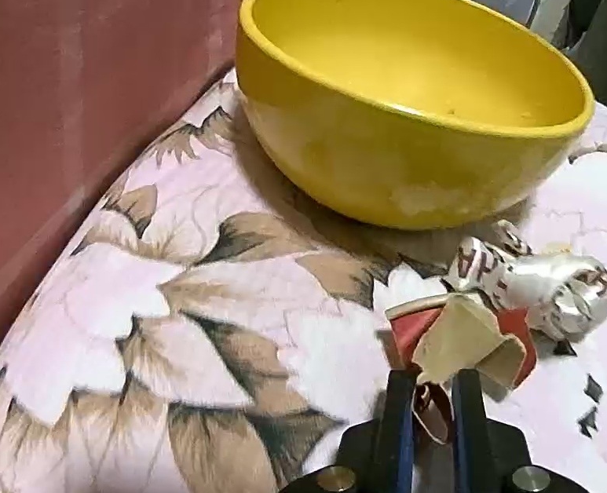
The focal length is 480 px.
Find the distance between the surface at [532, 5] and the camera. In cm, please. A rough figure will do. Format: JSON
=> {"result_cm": 49}
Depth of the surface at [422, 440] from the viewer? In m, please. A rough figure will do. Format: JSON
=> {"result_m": 0.12}
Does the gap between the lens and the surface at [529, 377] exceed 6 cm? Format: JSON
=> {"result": true}
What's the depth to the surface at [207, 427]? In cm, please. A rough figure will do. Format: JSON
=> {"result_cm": 11}
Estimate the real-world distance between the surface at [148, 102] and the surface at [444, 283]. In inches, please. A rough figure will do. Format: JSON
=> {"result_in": 5}
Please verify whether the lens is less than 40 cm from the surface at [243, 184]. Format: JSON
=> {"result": true}
